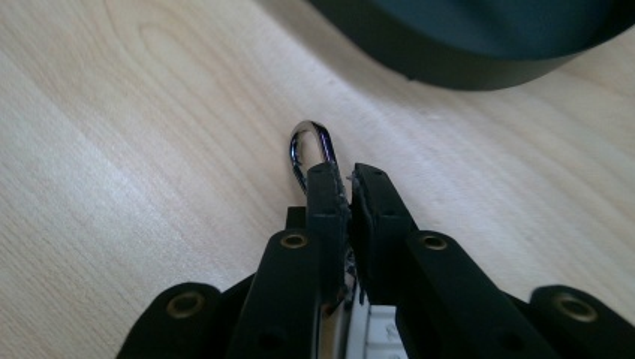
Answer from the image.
Please tell me the depth of the small metal clip seen at (310, 150) as seen from the camera. Measure in metres. Number only.
=> 0.132
Estimate the camera's range to the spot at (187, 226). Measure in metres. Number only.
=> 0.124
what is distance of the spot at (385, 325) to the camera
Measure in metres. Number only.
=> 0.094
Estimate how far from the lens the spot at (125, 229) is. Measure in metres. Number only.
=> 0.122
Range to the spot at (220, 301) (metres)? Number only.
=> 0.062
Depth-wise, which is further back, the spot at (626, 255) or the spot at (381, 177)?
=> spot at (626, 255)
Checking: how far is the spot at (599, 130) from my camera right now (metres)? Number only.
=> 0.141
